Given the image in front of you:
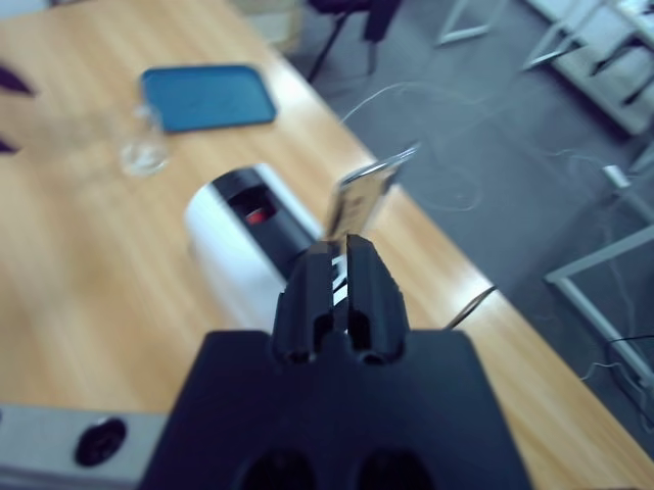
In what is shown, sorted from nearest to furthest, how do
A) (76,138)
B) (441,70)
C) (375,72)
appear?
(76,138) → (375,72) → (441,70)

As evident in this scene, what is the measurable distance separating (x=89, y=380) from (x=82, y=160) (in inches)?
13.51

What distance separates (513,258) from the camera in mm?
1635

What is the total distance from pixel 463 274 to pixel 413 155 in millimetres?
1384

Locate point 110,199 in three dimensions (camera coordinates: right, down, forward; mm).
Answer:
(-344, -93, 463)

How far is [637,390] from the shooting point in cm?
147.2

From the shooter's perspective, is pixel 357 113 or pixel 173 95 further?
pixel 357 113

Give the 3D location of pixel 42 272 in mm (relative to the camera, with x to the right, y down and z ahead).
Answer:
(-390, 16, 396)

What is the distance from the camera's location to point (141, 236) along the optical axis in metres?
0.45

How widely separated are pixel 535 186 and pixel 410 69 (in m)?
1.19

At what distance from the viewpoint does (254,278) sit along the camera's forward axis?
256 mm

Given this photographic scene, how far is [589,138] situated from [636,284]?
4.293 ft

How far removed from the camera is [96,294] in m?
0.40

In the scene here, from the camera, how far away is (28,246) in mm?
405

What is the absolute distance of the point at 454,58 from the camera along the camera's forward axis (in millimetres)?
2382

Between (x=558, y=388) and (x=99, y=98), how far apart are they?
959 millimetres

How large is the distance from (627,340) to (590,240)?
627 millimetres

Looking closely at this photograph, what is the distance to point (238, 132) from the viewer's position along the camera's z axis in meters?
0.58

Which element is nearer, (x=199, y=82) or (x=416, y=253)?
(x=416, y=253)

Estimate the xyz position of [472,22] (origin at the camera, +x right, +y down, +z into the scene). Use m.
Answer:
(1.256, -2.174, 2.740)

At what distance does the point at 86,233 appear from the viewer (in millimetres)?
432

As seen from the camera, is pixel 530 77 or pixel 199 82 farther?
pixel 530 77

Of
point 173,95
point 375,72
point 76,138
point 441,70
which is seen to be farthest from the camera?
point 441,70
